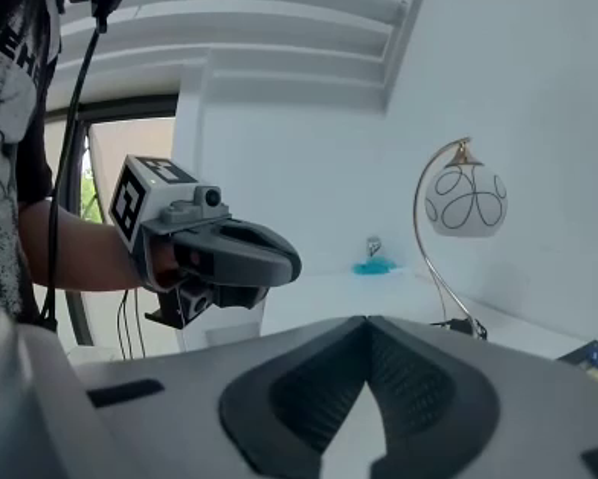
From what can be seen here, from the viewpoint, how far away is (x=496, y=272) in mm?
460

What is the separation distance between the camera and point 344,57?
969mm

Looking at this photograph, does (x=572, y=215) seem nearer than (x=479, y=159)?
Yes

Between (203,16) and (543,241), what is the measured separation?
149.7 centimetres

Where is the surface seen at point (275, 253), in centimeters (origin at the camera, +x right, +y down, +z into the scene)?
(-1.8, 1.1, 18.0)

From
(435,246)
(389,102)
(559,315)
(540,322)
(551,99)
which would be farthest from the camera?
(389,102)

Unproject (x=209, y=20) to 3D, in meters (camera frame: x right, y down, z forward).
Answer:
(-0.484, -0.962, 0.798)

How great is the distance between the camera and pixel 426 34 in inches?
22.80

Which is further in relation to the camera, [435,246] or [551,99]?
[435,246]

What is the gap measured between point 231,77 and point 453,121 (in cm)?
99.7

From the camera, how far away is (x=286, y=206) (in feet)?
3.409

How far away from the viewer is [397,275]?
3.034ft

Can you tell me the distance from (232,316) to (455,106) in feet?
3.718

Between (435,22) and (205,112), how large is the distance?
1.037 metres

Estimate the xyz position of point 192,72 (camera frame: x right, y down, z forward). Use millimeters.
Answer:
(-545, -749, 923)

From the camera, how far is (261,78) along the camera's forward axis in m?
0.962

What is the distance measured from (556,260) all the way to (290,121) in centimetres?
109.6

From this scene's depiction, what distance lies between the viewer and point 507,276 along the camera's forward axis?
1.398ft

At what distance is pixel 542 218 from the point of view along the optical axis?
316 millimetres

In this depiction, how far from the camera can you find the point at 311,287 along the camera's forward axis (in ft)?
2.978

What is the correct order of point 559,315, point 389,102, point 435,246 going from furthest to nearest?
1. point 389,102
2. point 435,246
3. point 559,315

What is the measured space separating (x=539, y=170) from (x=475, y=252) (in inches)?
11.75

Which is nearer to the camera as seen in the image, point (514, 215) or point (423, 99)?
point (514, 215)
